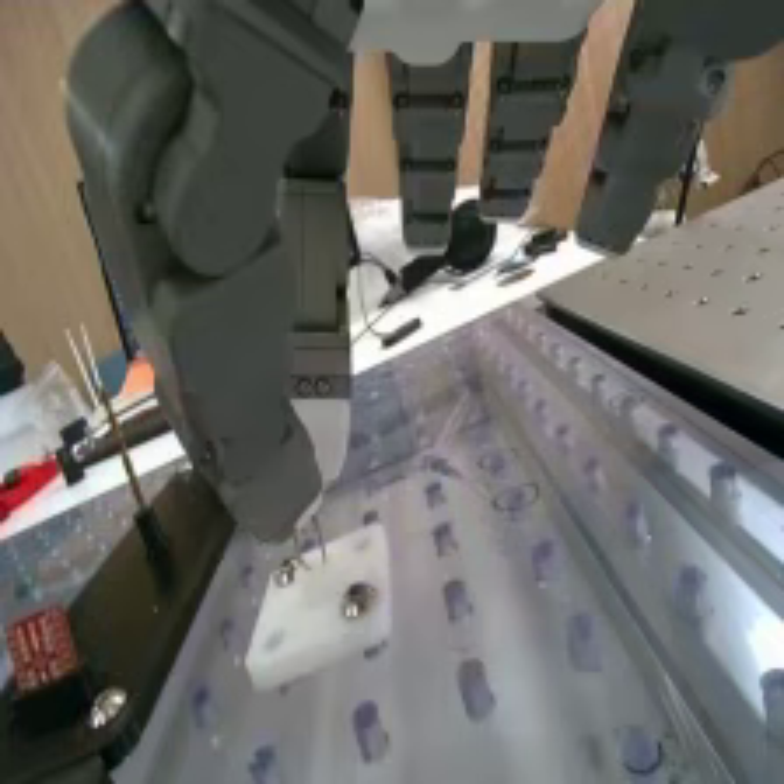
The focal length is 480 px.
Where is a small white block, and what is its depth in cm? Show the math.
Position in the image: (299, 631)
Edges: (252, 637), (391, 578)
Apparent span = sqrt((391 - 252)^2 + (637 - 578)^2) = 151 px
Real span: about 4.1 cm
Depth = focal length * real span / apparent span = 480 * 4.1 / 151 = 13.0 cm
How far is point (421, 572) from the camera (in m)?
0.142
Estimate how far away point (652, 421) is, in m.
0.157
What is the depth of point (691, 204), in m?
2.613
